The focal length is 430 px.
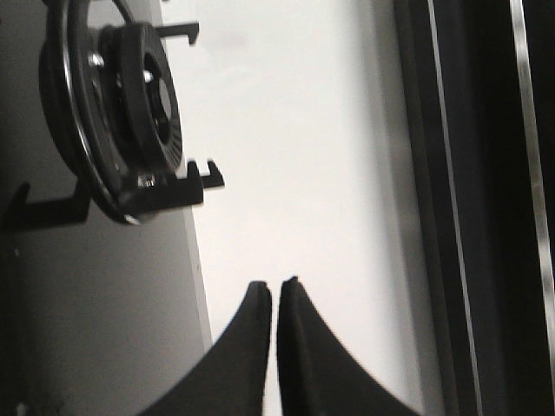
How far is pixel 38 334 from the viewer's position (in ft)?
0.65

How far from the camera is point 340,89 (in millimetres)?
578

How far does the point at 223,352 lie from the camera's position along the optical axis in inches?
3.03

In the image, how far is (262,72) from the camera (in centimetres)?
57.7

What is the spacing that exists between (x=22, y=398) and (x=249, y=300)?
0.442 feet

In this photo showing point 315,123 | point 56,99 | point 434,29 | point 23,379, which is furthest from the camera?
point 315,123

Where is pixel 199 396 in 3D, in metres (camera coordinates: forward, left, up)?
(0.063, 0.011, -0.027)

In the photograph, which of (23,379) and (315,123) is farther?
(315,123)

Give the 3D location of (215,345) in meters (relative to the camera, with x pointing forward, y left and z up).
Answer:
(0.080, 0.011, -0.025)

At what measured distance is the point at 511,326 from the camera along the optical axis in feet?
1.82

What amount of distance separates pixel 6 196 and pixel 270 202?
0.42 metres

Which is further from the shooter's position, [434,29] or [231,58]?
[231,58]

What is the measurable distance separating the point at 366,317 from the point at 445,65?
349 millimetres

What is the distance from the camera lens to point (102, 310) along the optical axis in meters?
0.27

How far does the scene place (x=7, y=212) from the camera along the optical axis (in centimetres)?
18.7

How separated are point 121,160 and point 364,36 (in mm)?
438

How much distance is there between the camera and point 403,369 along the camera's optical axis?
2.011ft

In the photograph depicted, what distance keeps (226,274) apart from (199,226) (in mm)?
77

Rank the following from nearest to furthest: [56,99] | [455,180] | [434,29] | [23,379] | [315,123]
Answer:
[23,379] → [56,99] → [434,29] → [455,180] → [315,123]

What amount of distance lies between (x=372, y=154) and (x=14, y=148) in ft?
1.52

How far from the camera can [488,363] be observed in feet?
1.84

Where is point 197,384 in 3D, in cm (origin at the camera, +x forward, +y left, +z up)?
(6.6, 1.2, -2.6)
